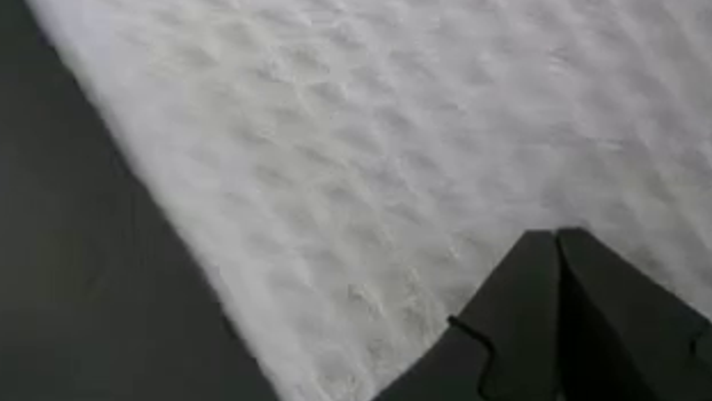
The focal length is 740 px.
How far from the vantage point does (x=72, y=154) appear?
0.14 metres

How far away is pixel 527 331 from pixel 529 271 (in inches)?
0.64

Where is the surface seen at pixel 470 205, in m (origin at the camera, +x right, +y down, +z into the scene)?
(0.018, 0.001, 0.113)

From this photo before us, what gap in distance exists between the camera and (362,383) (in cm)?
12.0

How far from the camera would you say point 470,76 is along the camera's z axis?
0.11 m

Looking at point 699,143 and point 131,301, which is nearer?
point 699,143

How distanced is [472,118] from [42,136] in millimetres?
80

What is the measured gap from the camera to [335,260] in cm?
12.0

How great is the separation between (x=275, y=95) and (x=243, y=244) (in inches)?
0.96

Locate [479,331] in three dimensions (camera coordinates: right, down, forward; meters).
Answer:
(0.012, 0.012, 0.072)

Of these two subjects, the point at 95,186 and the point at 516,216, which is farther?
the point at 95,186

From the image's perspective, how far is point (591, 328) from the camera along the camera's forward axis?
78 millimetres

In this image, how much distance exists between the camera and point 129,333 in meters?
0.14

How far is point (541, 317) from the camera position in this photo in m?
0.07

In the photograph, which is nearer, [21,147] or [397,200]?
[397,200]

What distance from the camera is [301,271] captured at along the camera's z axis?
0.12 meters

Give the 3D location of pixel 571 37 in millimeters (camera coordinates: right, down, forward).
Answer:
(32, -24, 105)

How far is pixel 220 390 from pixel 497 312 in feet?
0.24

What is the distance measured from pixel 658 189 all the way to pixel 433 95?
0.119ft

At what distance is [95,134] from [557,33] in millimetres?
83

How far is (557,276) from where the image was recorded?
85 millimetres
